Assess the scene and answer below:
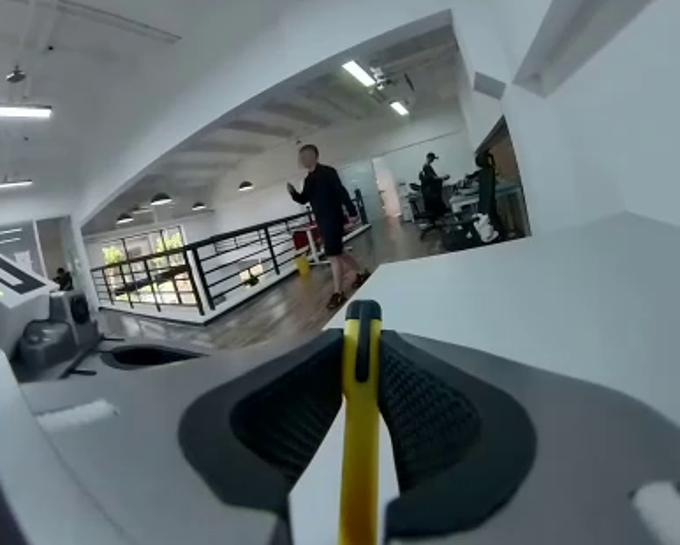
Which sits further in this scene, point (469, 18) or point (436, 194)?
point (436, 194)

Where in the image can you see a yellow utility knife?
[360,445]

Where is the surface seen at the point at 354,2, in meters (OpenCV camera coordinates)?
(0.051, -1.794, 1.236)

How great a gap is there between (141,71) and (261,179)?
253.8 cm

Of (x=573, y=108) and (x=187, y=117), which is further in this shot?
(x=187, y=117)

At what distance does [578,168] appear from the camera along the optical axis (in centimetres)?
88.5

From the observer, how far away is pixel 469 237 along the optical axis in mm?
2098

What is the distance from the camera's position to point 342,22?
52.09 inches

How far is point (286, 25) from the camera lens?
1476mm

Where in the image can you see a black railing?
(189, 268)

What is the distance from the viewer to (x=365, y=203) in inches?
179.66

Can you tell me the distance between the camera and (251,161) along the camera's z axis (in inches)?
176.69

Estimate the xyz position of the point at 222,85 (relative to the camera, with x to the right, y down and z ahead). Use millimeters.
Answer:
(-1073, -1548, 1883)

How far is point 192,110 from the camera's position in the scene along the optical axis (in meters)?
2.103

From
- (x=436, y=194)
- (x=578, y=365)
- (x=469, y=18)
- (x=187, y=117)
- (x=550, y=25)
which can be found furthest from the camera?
(x=436, y=194)

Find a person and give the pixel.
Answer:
(323, 198)

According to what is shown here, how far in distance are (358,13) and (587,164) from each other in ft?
5.550

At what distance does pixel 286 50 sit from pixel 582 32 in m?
1.892

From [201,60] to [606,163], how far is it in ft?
10.064

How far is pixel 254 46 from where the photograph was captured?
164.3 centimetres
